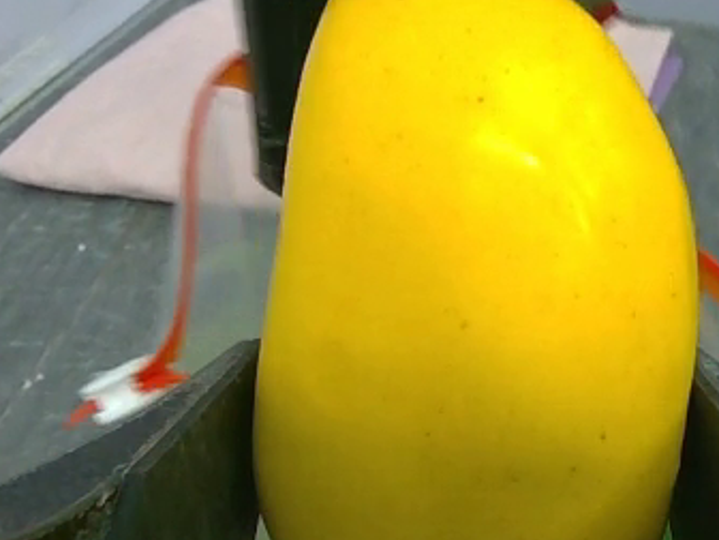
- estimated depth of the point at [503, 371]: 9.8 cm.
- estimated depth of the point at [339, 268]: 10.5 cm.
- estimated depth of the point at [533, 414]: 9.8 cm.
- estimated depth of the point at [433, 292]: 9.9 cm.
